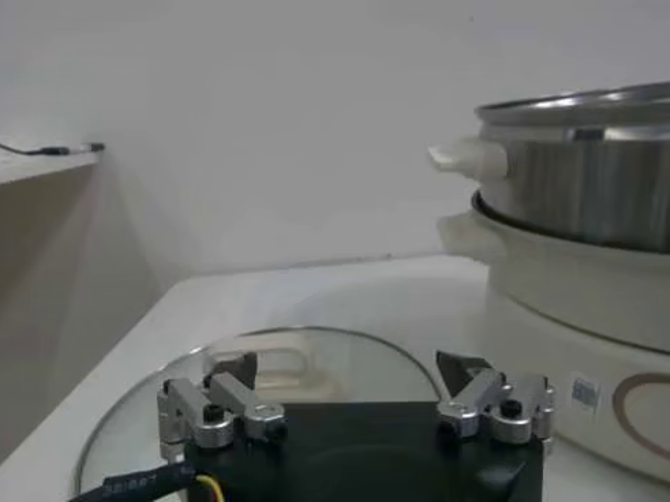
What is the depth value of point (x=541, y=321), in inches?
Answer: 11.5 in
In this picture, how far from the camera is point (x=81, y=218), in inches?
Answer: 27.1 in
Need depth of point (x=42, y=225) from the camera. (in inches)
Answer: 27.3 in
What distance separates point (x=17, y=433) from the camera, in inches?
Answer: 32.3 in
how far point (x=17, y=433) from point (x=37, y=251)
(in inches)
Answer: 15.0 in
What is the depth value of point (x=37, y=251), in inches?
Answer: 27.8 in
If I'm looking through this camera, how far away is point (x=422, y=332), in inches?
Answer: 18.6 in
